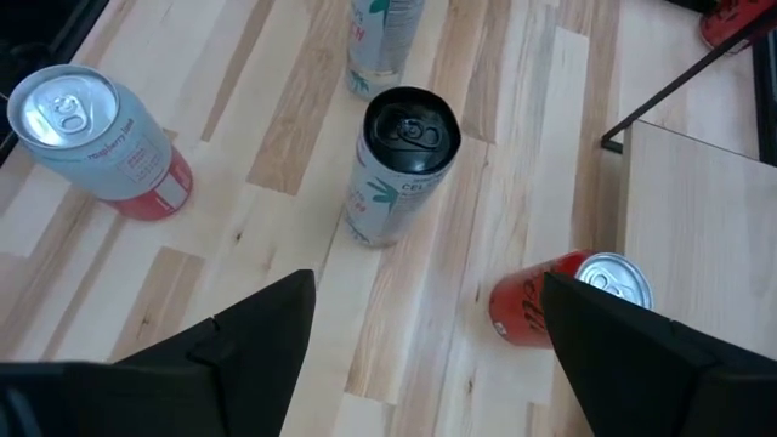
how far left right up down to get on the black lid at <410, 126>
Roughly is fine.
The horizontal and vertical correction to target the black lid at <410, 126> is 1 mm to the left and 28 mm up.
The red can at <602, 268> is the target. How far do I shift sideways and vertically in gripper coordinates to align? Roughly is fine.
The sideways and vertical offset from the gripper's axis to the red can at <602, 268> is 119 mm to the right and 58 mm down.
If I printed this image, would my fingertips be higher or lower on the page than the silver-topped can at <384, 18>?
The fingertips are lower in the image.
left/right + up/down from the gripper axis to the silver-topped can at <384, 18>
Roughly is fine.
To line the gripper up with the silver-topped can at <384, 18> in its own frame, it should move 18 mm to the left and 94 mm up.
